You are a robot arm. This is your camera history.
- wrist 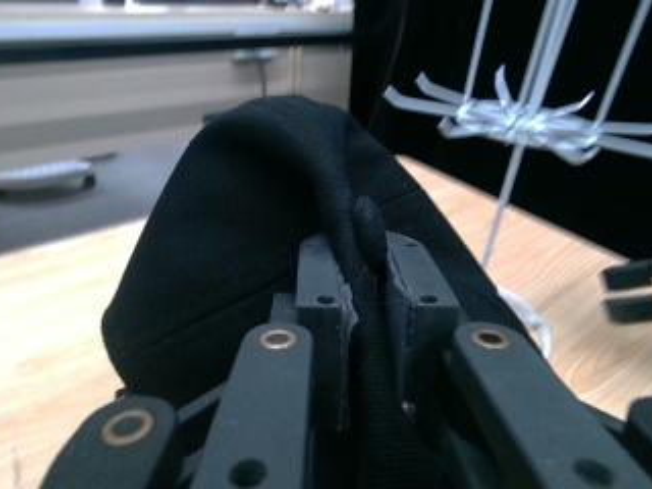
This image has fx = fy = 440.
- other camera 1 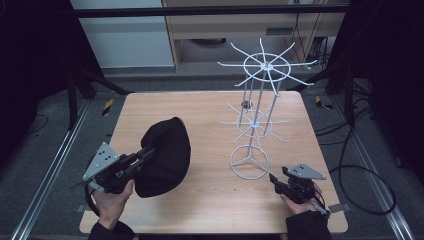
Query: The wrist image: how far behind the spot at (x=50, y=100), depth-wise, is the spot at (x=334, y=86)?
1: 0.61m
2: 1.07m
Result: 1
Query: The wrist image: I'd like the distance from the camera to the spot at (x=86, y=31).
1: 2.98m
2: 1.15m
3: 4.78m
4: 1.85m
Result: 2
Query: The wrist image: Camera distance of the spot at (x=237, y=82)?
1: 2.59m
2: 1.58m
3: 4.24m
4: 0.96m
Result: 2
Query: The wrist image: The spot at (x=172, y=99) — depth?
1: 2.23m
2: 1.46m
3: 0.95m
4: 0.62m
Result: 2
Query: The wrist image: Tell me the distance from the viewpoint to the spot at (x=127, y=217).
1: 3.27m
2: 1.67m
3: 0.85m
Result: 2
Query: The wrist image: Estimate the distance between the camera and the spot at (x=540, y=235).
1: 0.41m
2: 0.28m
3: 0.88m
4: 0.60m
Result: 4
